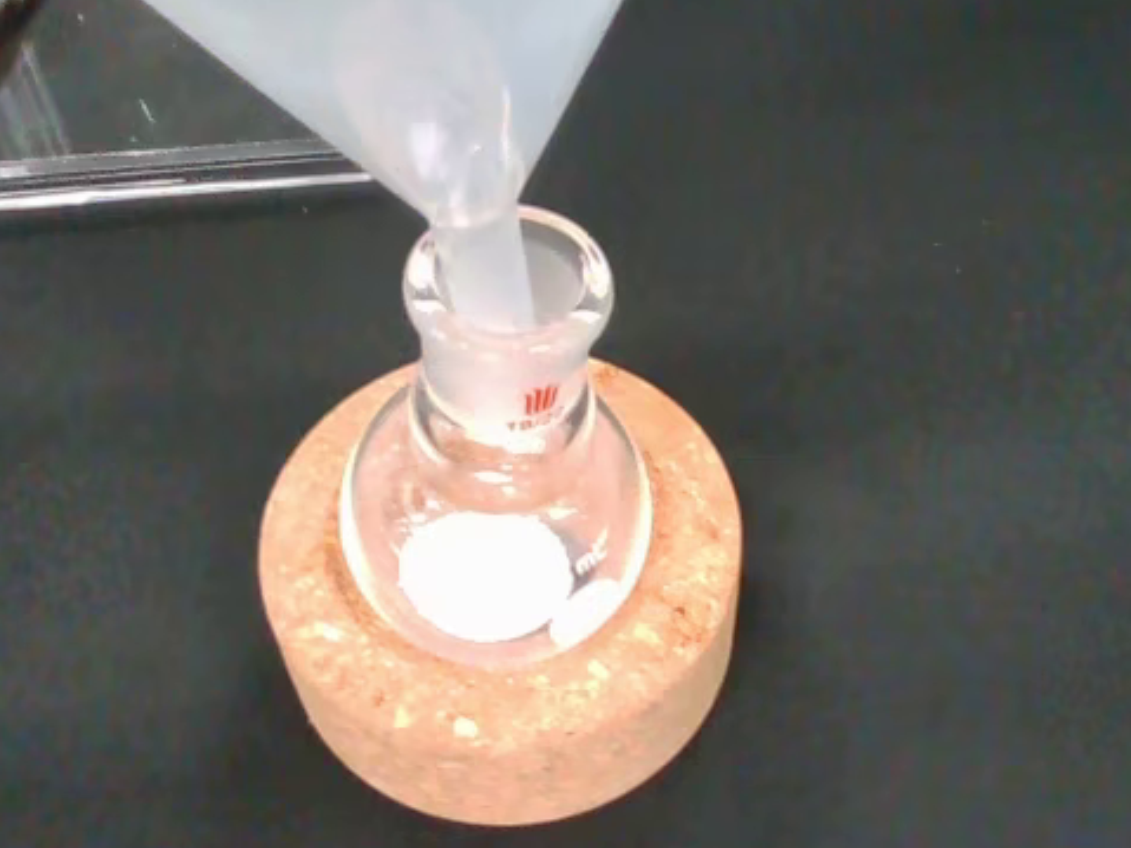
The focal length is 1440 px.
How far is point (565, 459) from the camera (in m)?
0.214
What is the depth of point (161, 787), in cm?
23.9
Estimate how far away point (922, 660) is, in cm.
25.2
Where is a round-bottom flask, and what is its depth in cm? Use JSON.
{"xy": [497, 494], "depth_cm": 21.3}
